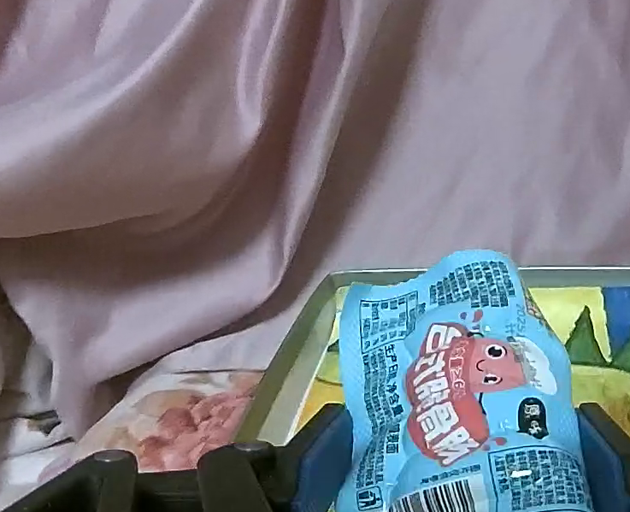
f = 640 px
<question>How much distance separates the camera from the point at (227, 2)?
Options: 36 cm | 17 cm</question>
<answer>36 cm</answer>
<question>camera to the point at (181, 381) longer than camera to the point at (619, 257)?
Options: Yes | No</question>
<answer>No</answer>
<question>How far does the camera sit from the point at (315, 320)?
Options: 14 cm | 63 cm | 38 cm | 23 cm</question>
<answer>38 cm</answer>
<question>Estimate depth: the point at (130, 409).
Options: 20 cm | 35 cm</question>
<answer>35 cm</answer>
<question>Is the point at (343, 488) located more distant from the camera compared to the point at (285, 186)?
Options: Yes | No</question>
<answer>No</answer>
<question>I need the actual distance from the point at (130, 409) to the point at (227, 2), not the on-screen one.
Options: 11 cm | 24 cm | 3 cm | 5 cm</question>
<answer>24 cm</answer>
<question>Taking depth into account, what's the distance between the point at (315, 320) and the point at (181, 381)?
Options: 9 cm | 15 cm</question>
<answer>9 cm</answer>
